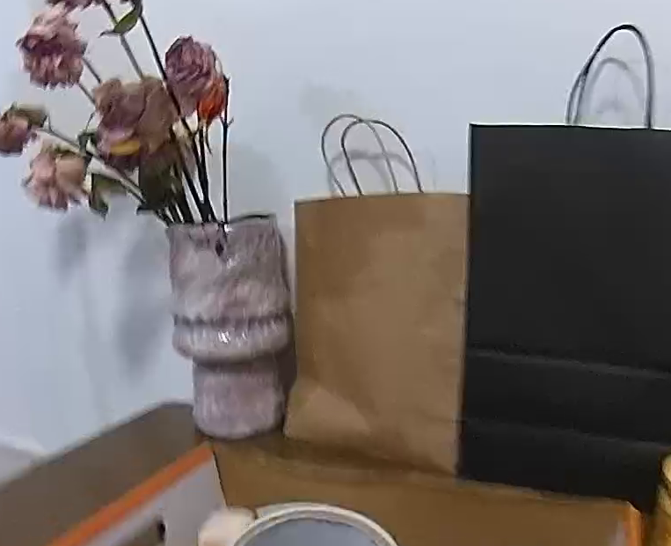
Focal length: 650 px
Q: What's the depth of point [223, 434] in this frame in inches? Just the number.
A: 28.5
Q: Estimate the camera's range to point [117, 219]. Give it in inches. Just the number.
A: 35.6
Q: Range to point [505, 475] in inches? Just the number.
A: 22.5
Q: What's the distance to point [295, 350] from the camera position in inches? Just the number.
A: 29.3
Q: Report the depth value at point [382, 311]. Give it in inches. Just the number.
A: 26.1
Q: What is the Euclidean distance between point [117, 219] and point [331, 428] in inches? Just the number.
A: 17.7
Q: Looking at this photo, what's the depth of point [331, 428] in inches? Just the number.
A: 27.1
